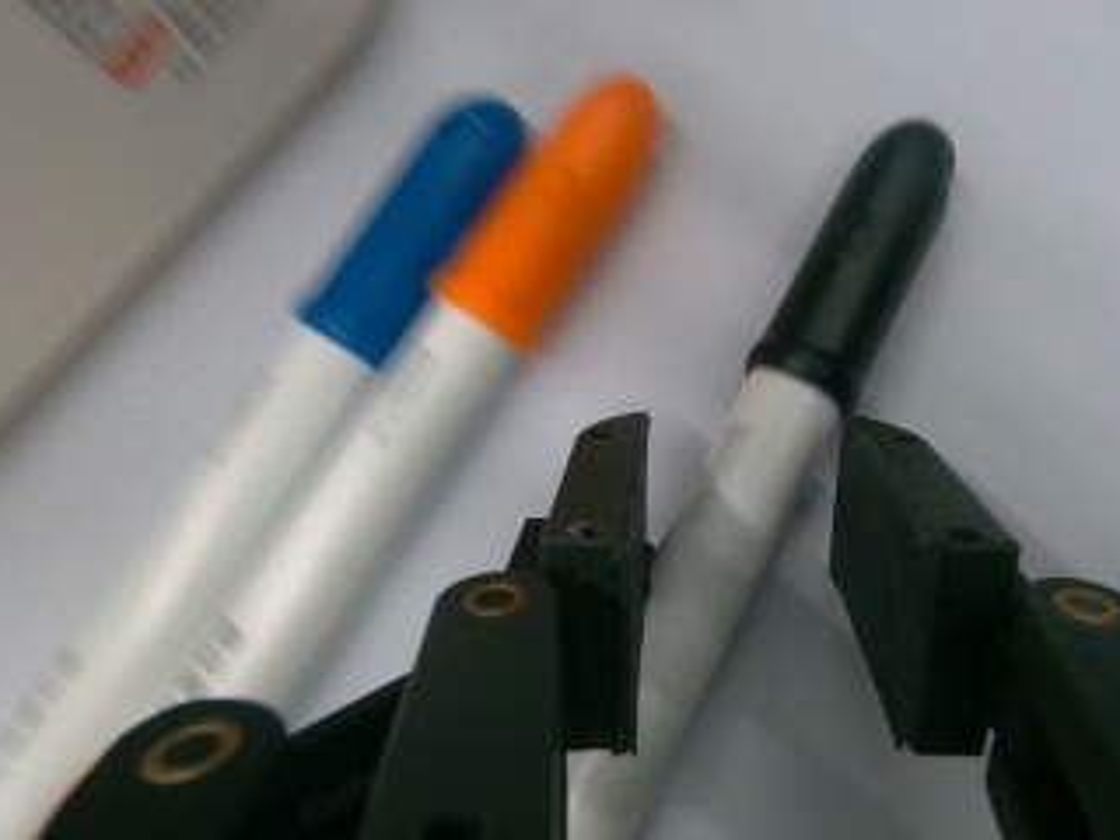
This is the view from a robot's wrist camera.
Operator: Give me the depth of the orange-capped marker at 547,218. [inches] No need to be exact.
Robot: 5 inches.
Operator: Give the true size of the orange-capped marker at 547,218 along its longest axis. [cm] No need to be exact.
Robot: 5 centimeters.
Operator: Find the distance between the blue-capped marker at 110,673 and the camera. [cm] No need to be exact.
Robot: 10 centimeters.
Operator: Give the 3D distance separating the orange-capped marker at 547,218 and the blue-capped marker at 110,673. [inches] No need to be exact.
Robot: 3 inches.
